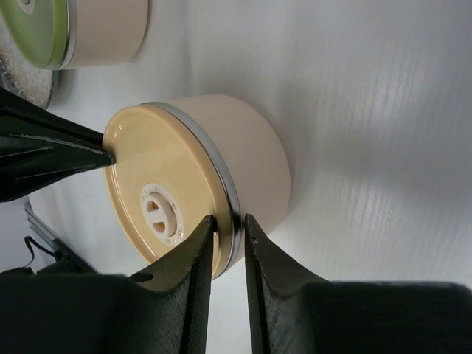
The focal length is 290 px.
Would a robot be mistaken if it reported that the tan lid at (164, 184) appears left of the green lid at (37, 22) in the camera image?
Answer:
yes
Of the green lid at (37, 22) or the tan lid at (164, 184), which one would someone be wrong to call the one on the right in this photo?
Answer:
the green lid
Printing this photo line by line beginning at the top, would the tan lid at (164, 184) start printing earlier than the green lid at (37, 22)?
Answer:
no
